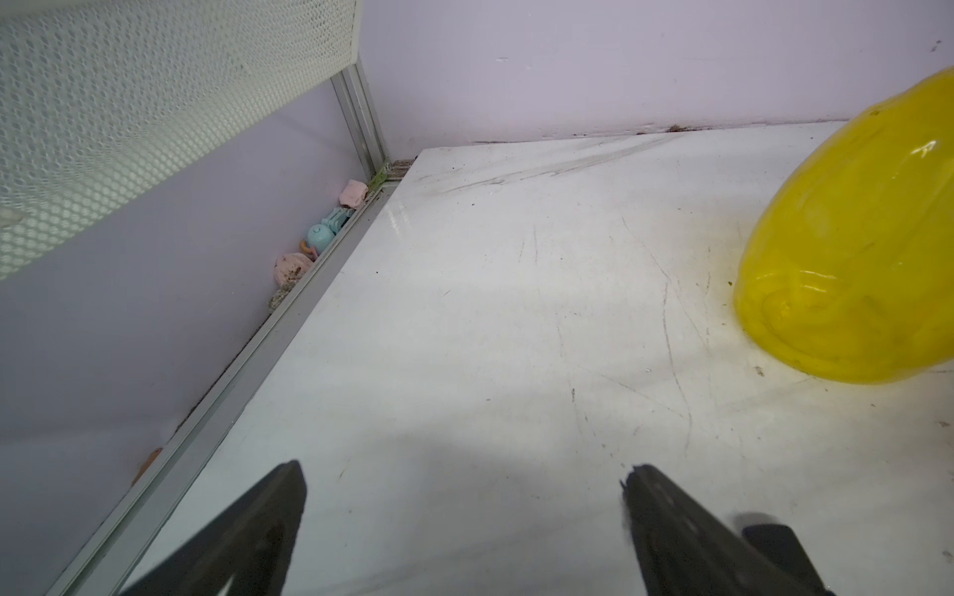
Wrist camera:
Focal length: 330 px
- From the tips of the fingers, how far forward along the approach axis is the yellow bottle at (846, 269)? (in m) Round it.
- It's 0.07 m.
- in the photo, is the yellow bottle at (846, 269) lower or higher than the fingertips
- The yellow bottle at (846, 269) is higher in the photo.
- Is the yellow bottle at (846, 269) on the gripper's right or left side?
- Should be right.
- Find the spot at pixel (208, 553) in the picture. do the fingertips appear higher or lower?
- The fingertips are higher in the picture.
